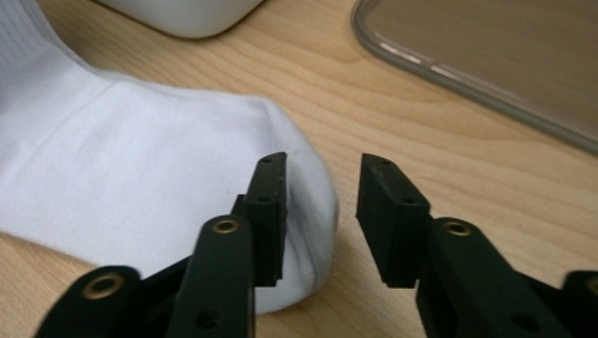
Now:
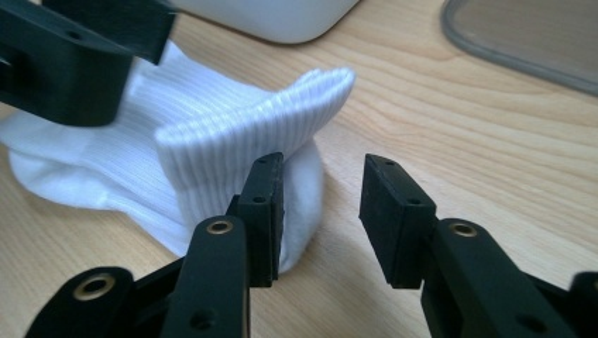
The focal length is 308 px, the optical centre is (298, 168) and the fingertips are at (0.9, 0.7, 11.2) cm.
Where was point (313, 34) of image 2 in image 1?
[219, 28]
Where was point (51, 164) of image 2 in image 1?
out of view
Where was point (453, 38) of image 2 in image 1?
[361, 39]
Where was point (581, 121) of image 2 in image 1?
[469, 132]
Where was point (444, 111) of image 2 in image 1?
[341, 118]
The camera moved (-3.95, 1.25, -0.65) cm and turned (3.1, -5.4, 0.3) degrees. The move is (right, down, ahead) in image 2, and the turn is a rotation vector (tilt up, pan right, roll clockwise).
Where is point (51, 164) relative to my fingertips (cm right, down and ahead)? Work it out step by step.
Same point in image 1: out of view, so can't triangulate
Depth ~ 14.6 cm
Right of the camera ~ -11.9 cm
Down from the camera ~ -0.2 cm
From the fingertips = (right, down, depth) - fingertips = (-11.9, -0.2, 14.6) - (0.9, 0.7, 11.2) = (-12.8, -0.9, 3.4) cm
Would the fingertips close on that exact spot? no
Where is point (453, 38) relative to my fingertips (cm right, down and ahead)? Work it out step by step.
Same point in image 1: (361, 39)
Lens distortion: small
Corrected for the turn = (361, 39) rotated by (-3.1, 5.4, -0.3) degrees = (390, 55)
Shift in x = 390 - 453 = -63 px
Pixels from centre = 390 - 298 = 92 px
Depth = (focal length * move right - pixels from centre * move ahead) / shift = (308 * (-3.95) - 92 * (-0.65)) / (-63) = (-1216.6 - (-59.8)) / (-63) = -1156.8 / (-63) = 18.4 cm
Right of the camera ~ 9.4 cm
Down from the camera ~ -7.9 cm
From the fingertips = (right, down, depth) - fingertips = (9.4, -7.9, 18.4) - (0.9, 0.7, 11.2) = (8.5, -8.6, 7.2) cm
Would the fingertips close on that exact spot? no
